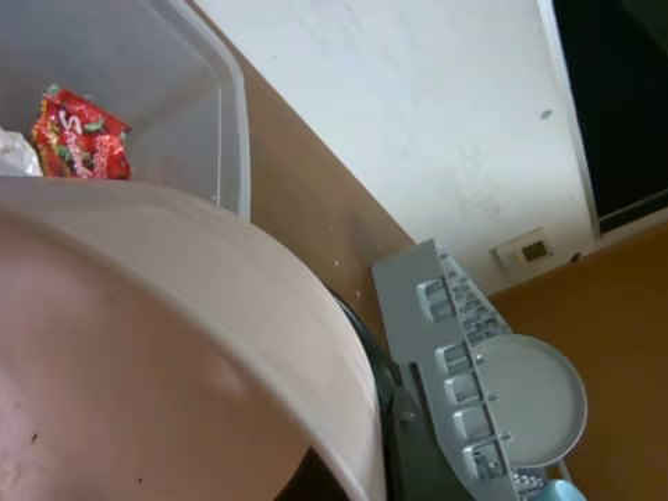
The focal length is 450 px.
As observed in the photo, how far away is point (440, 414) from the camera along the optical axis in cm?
52.5

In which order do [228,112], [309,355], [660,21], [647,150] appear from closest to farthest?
[309,355], [228,112], [660,21], [647,150]

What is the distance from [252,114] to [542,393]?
0.54 m

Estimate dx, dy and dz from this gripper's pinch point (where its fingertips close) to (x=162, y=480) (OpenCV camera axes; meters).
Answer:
(-0.055, 0.029, 0.033)

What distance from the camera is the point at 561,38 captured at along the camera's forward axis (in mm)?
627

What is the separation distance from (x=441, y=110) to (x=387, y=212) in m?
0.24

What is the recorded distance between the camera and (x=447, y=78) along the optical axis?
0.66 meters

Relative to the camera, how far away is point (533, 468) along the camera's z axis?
2.088ft

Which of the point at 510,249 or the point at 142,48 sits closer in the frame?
the point at 142,48

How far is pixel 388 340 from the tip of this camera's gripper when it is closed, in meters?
0.52

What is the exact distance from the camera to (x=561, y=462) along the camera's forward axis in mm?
844

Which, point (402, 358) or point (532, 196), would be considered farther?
point (532, 196)

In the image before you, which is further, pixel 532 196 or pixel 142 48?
pixel 532 196

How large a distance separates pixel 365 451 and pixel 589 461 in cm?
104.8

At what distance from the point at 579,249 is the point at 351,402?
3.975ft

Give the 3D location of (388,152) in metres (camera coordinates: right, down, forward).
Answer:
(0.095, -0.167, 0.763)

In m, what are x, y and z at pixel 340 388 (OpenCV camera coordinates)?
(0.001, 0.024, 0.080)

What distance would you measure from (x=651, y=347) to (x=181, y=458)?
1.10 meters

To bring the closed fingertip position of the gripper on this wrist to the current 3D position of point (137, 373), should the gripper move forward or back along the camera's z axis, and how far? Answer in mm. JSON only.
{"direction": "forward", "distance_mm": 31}

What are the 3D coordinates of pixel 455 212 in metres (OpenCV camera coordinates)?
(0.253, -0.079, 0.917)

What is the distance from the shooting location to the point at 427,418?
53.2cm

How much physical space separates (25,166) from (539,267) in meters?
1.16

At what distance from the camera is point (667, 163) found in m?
0.89

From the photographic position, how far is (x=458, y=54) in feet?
2.07

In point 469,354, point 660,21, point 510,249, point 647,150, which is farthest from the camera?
point 510,249

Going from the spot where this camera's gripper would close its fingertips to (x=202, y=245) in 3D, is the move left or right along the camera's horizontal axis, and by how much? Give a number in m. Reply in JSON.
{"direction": "left", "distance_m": 0.032}

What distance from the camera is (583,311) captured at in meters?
1.06
